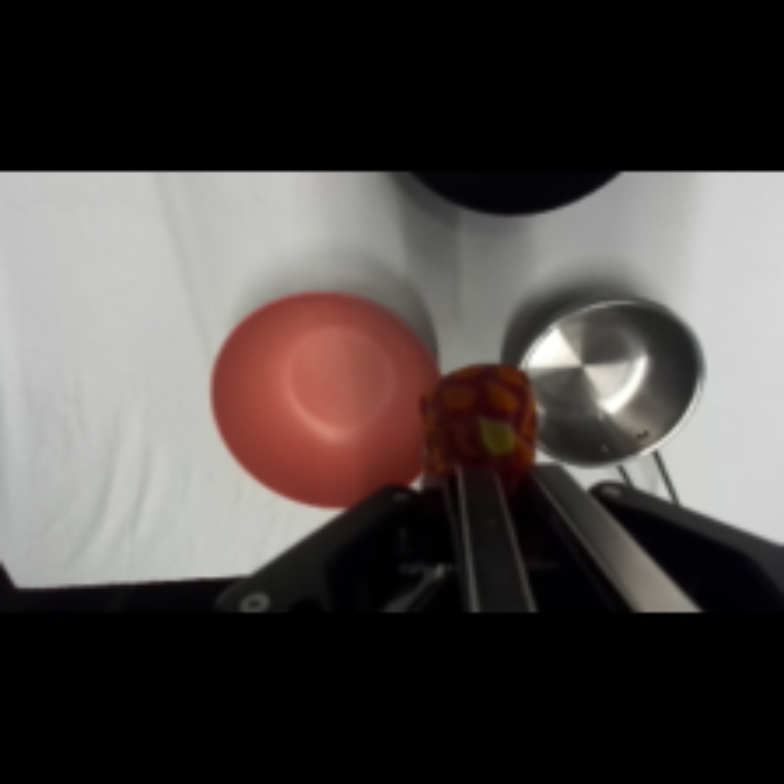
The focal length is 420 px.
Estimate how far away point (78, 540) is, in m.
0.445
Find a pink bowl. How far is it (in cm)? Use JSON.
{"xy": [316, 397], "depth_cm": 36.5}
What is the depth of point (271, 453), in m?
0.349
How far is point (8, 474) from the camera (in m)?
0.416
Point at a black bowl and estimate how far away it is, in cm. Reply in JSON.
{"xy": [484, 190], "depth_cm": 27.1}
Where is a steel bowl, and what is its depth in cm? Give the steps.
Location: (614, 383)
Opposite edges: (600, 302), (632, 456)
Span in the image = √((632 - 600)² + (456 - 302)²) = 157 px
Actual span ≈ 12.4 cm
Distance from the camera = focal length × actual span / span in the image = 420 × 12.4 / 157 = 33.2 cm
